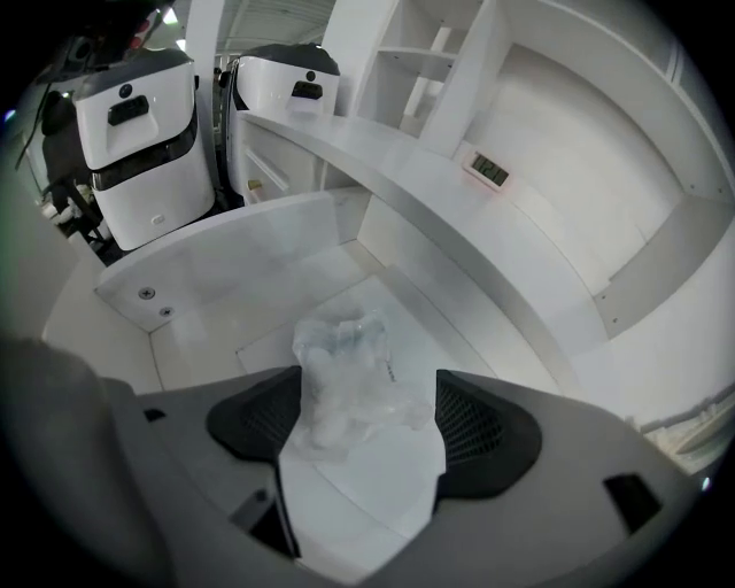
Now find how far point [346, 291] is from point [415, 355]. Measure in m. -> It's about 0.103 meters.
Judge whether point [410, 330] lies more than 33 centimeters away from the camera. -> No.
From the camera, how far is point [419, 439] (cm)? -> Point [419, 439] sits about 13.3 centimeters away.
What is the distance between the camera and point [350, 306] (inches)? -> That's 7.2 inches.
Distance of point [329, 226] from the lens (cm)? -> Depth: 20.2 centimeters.
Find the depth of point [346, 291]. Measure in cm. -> Close to 19.3 centimeters.
